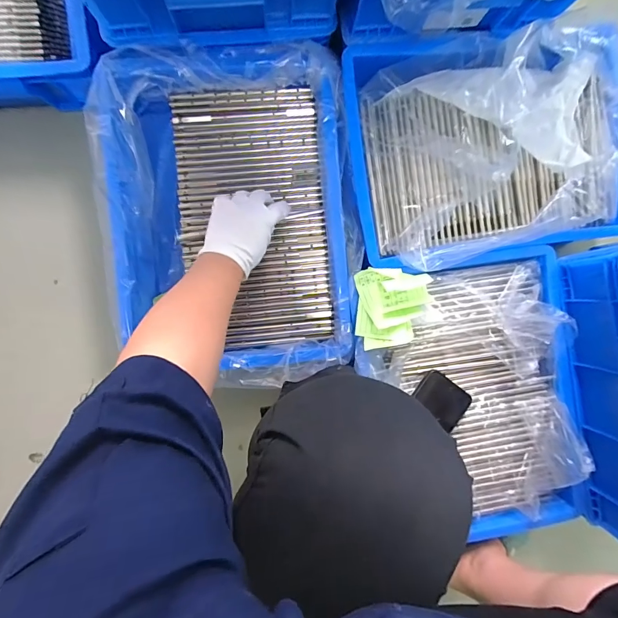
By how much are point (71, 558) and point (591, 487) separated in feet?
2.19

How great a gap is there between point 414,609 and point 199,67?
0.58 m

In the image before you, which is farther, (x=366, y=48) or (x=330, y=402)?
(x=366, y=48)

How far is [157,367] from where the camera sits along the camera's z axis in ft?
0.83

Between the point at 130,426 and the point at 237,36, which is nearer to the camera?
the point at 130,426

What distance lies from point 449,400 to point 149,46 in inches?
24.07

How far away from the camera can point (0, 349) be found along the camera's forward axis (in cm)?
72.8

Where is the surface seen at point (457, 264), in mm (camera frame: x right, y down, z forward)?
(205, -61, 504)

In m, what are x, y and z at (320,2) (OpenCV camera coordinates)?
(0.015, -0.390, 0.465)

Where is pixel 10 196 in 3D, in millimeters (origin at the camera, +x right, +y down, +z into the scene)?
(-547, -206, 669)

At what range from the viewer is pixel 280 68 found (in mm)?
478

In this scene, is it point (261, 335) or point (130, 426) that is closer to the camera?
point (130, 426)

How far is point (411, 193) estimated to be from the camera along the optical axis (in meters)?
0.52

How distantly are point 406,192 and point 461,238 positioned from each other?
102 millimetres

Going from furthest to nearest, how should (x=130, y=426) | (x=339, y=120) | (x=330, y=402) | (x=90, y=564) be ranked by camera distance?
(x=339, y=120)
(x=330, y=402)
(x=130, y=426)
(x=90, y=564)

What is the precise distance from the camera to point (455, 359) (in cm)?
52.7

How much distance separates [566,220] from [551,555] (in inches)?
23.19

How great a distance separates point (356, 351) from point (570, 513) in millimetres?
411

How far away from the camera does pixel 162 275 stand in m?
0.57

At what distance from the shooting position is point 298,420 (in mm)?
240

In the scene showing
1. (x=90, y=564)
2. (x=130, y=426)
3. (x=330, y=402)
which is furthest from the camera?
(x=330, y=402)

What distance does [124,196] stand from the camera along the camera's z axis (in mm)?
475

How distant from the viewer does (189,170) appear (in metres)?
0.52
